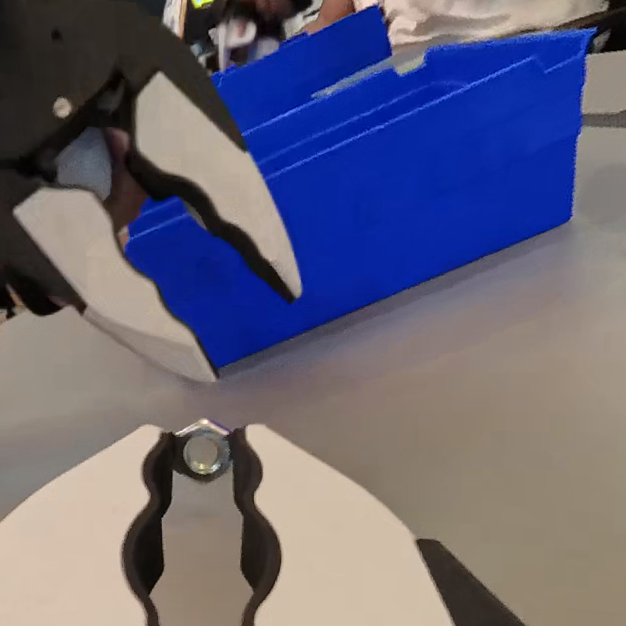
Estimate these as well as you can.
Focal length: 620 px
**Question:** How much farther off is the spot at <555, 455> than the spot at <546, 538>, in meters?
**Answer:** The spot at <555, 455> is farther by 0.040 metres.

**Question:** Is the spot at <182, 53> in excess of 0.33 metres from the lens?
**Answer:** No.

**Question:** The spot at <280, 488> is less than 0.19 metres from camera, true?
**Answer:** Yes.

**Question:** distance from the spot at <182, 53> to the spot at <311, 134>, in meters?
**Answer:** It comes to 0.350 metres.

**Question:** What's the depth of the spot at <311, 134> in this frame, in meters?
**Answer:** Looks like 0.594 metres.

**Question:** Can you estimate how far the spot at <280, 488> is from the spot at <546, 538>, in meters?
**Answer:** Straight line: 0.154 metres.

